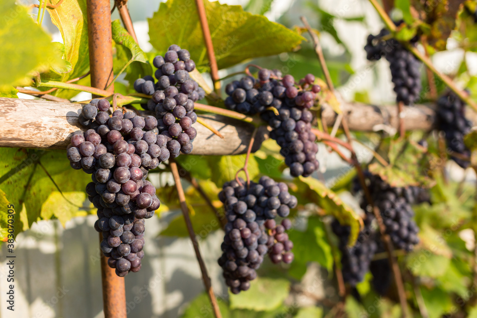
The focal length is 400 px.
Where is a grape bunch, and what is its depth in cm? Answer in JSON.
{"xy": [119, 178], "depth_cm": 32.3}
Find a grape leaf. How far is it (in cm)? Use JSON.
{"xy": [403, 164], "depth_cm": 57.3}
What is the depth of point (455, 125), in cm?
66.7
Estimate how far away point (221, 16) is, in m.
0.454
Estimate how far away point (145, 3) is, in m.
0.723
